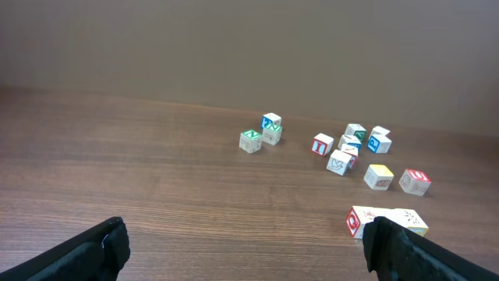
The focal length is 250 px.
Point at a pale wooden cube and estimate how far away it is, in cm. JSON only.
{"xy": [415, 182], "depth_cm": 40.9}
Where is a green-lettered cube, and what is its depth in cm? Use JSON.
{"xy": [250, 140], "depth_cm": 44.9}
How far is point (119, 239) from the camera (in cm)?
9.1
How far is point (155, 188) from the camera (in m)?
0.350
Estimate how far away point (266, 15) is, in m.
0.525
